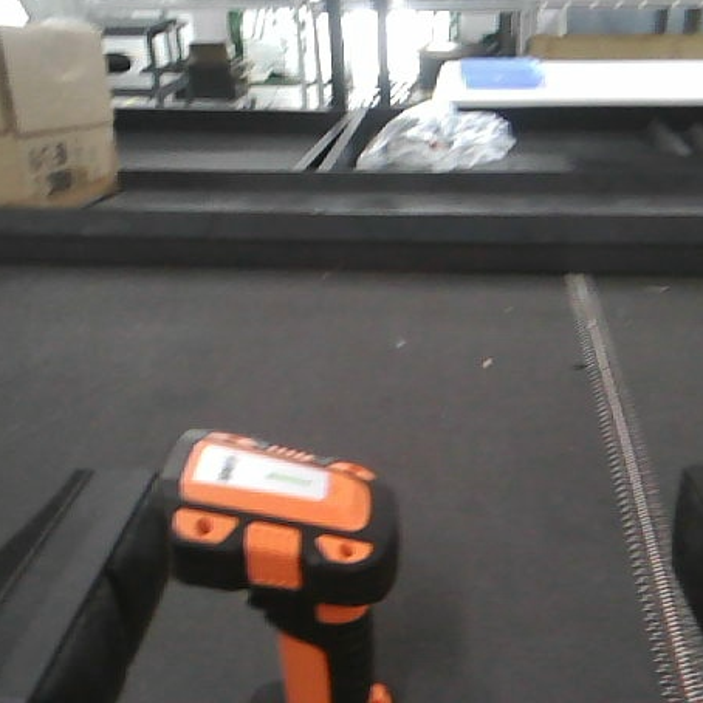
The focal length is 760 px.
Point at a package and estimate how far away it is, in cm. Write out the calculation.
Position in the image: (14, 106)
Opposite edges: (17, 28), (17, 203)
Apparent span = 203 - 28 = 175 px
Actual span ≈ 21.7 cm
Depth = focal length × actual span / apparent span = 760 × 21.7 / 175 = 94.2 cm
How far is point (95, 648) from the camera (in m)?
0.086
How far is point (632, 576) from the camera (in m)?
0.509
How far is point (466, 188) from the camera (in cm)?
118.0
